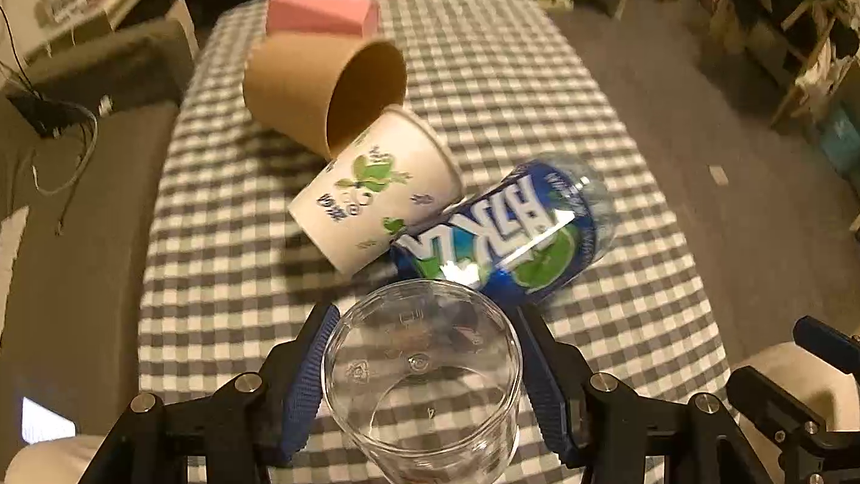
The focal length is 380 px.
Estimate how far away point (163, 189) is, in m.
0.24
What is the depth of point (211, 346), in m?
0.19
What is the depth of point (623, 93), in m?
1.10
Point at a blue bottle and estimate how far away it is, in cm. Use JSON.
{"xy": [502, 240], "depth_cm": 16.3}
